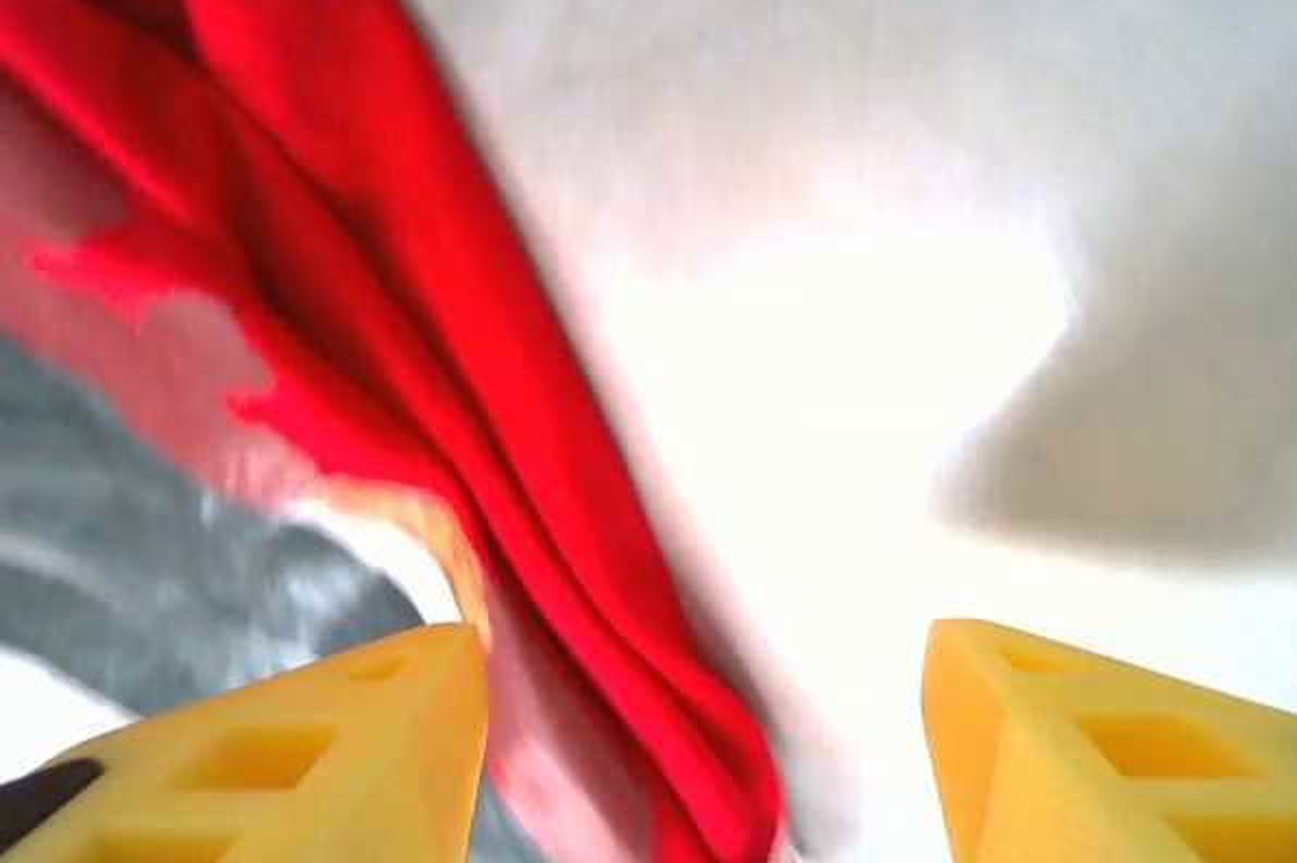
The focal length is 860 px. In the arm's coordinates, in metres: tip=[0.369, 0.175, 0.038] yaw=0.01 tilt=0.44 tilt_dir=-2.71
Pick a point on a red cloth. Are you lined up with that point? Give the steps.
Red cloth: at (201, 22)
Spot straight below the gripper: (775, 507)
Error right in the picture ≈ -0.061 m
Error up in the picture ≈ 0.059 m
Picture right, in the arm's axes = (cos(yaw), sin(yaw)) = (cos(0.01), sin(0.01)) = (1.000, 0.010)
Picture up, in the arm's axes = (-sin(yaw), cos(yaw)) = (-0.010, 1.000)
Move = error right × picture right + error up × picture up = -0.061 × (1.000, 0.010) + 0.059 × (-0.010, 1.000) = (-0.062, 0.058) m
Target = tip + move = (0.369, 0.175) + (-0.062, 0.058) = (0.307, 0.233) m
Distance to move = √((-0.062)² + 0.058²) = 0.085 m
Lined up (within 0.02 m)? 0.085 ≥ 0.02, so no
